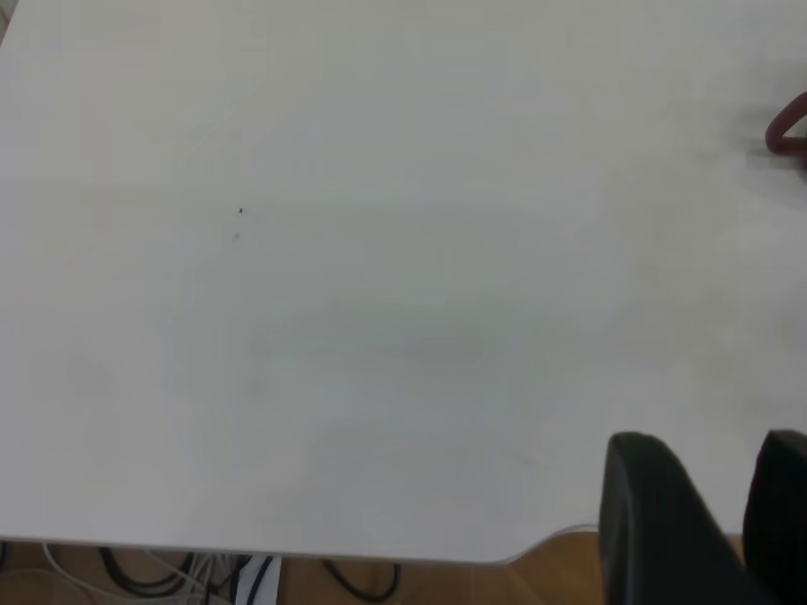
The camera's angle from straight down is 27 degrees.
